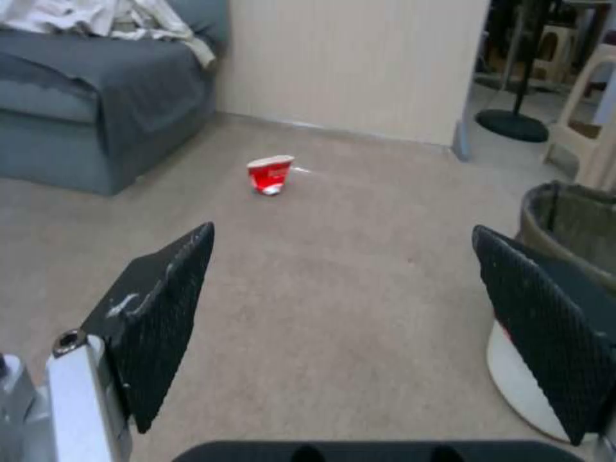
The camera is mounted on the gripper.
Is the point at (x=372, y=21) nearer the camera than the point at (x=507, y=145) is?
Yes.

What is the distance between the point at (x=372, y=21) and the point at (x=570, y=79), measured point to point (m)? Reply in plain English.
About 3.19m.

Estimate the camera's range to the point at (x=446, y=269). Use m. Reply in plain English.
Roughly 0.81m from the viewpoint.

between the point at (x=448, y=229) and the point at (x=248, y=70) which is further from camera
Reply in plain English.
The more distant is the point at (x=248, y=70).

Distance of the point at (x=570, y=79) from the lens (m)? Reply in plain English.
3.25m from the camera.

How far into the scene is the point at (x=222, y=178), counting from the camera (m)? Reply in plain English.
The depth is 1.02m.

